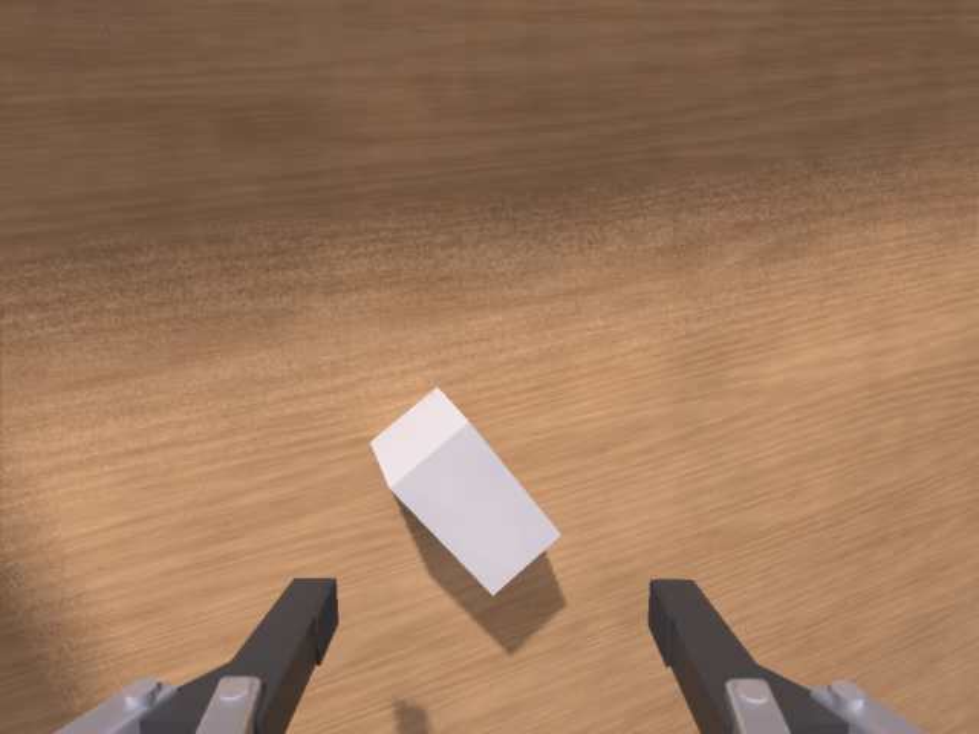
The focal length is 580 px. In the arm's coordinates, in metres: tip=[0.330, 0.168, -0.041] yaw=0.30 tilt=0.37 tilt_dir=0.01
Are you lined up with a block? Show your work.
Block: at (462, 491)
Spot straight below the gripper: (443, 513)
Error right in the image ≈ 0.006 m
Error up in the image ≈ 0.006 m
Image right, in the arm's axes = (cos(yaw), sin(yaw)) = (cos(0.30), sin(0.30)) = (0.955, 0.296)
Image up, in the arm's axes = (-sin(yaw), cos(yaw)) = (-0.296, 0.955)
Move = error right · image right + error up · image up = 0.006 · (0.955, 0.296) + 0.006 · (-0.296, 0.955) = (0.004, 0.008) m
New position = tip + move = (0.330, 0.168) + (0.004, 0.008) = (0.334, 0.176) m
Distance to move = √(0.004² + 0.008²) = 0.009 m
Lined up (within 0.02 m)? 0.009 < 0.02, so yes
